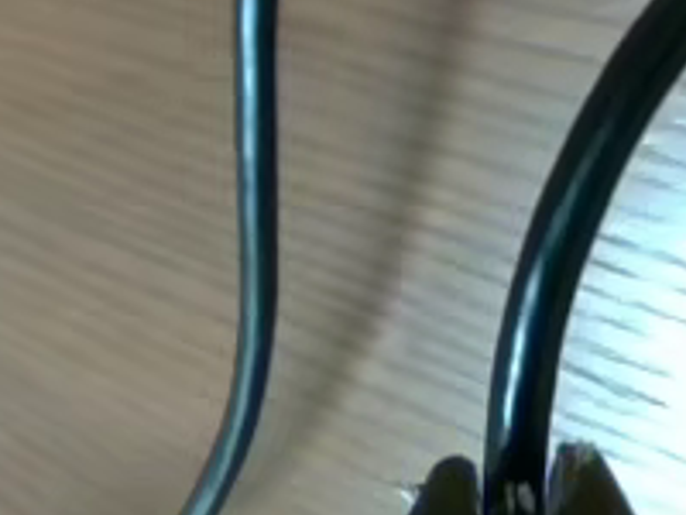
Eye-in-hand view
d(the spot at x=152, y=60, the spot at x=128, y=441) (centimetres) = 7.1
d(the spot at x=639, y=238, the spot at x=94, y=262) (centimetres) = 10.0
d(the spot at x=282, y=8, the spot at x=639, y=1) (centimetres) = 5.3
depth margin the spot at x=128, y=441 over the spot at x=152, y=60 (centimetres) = 3.4
